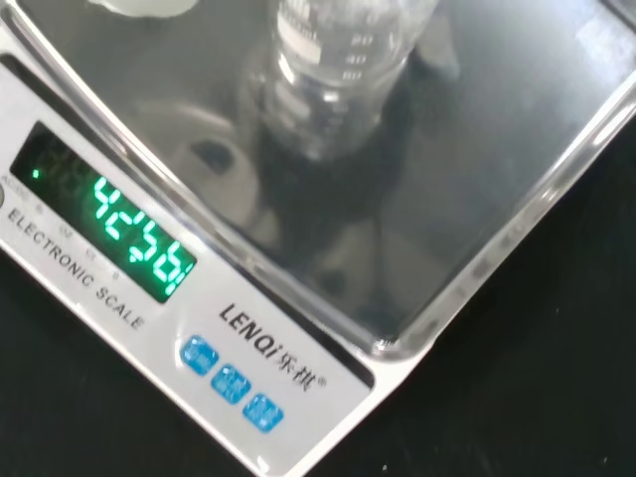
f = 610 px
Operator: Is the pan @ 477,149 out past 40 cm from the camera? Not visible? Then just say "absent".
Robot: no
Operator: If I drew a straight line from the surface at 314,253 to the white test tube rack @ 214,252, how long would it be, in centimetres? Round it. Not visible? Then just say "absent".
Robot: absent
